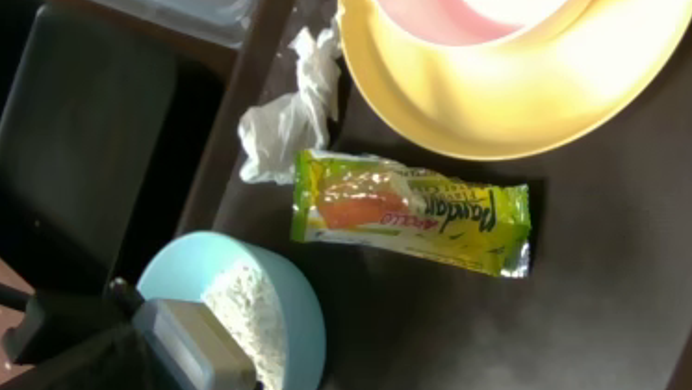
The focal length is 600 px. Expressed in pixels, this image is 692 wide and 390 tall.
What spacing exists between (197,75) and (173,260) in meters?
0.117

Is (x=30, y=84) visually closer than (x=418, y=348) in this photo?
No

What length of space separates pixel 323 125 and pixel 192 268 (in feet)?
0.338

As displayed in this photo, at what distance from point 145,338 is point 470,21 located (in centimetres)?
19.5

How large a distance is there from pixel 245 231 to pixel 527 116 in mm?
188

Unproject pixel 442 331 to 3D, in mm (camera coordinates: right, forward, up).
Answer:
(48, 297, -67)

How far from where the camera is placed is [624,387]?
0.798 ft

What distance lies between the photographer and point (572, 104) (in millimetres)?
260

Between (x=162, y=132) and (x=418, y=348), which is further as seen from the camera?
(x=162, y=132)

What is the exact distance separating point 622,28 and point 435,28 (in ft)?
0.278

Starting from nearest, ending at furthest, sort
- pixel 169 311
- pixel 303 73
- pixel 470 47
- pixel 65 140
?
1. pixel 169 311
2. pixel 470 47
3. pixel 303 73
4. pixel 65 140

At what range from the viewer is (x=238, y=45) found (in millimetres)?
391

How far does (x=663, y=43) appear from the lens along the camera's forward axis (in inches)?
9.18

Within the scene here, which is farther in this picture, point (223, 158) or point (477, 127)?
point (223, 158)

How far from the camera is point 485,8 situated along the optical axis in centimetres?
27.7

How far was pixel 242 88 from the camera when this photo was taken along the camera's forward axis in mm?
381

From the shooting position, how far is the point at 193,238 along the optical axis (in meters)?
0.333

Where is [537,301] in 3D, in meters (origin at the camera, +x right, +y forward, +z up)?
(0.087, 0.269, -0.049)

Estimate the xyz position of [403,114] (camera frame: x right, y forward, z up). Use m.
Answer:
(0.030, 0.307, 0.042)

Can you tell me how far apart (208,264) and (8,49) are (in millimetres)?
341

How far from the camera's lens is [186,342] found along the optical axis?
204mm

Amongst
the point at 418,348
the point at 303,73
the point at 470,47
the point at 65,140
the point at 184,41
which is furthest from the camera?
the point at 65,140

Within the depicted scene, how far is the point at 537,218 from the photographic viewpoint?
0.889ft
